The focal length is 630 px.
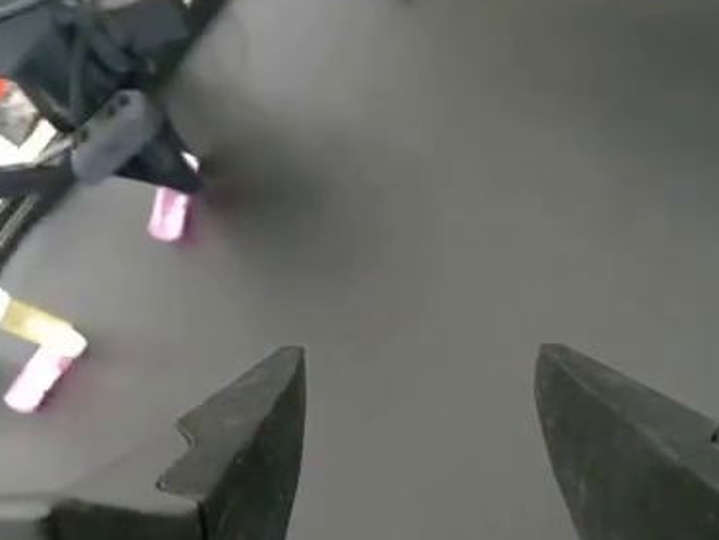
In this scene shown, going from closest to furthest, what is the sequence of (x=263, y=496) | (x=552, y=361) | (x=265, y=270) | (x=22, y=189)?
(x=263, y=496), (x=552, y=361), (x=265, y=270), (x=22, y=189)

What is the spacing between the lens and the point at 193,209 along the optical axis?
1.500ft

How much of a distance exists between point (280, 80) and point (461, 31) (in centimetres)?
15.3

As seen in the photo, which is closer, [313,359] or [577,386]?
[577,386]

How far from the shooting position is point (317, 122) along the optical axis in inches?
16.51

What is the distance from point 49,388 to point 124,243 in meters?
0.12

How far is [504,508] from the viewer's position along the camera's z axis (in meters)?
0.24

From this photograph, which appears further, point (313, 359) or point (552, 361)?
point (313, 359)

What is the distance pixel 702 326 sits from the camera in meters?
0.23

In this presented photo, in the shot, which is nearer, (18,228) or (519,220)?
(519,220)

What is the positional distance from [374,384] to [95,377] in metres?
0.24

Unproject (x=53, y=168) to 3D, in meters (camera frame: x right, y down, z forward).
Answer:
(-0.290, -0.096, 0.586)

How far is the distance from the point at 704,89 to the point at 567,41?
8.1cm

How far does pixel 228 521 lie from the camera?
65 mm

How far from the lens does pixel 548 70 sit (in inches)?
12.79

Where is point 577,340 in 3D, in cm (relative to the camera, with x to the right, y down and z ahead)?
(8.8, 2.9, 25.4)

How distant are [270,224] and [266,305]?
5.8cm

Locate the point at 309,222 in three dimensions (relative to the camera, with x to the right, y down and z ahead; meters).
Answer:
(-0.030, -0.029, 0.378)

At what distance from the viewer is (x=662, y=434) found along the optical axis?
0.07 metres

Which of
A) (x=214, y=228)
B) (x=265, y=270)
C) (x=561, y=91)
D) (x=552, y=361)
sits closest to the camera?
(x=552, y=361)

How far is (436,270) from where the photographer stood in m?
0.31

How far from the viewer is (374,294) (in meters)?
0.33

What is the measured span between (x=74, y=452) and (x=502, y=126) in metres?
0.34
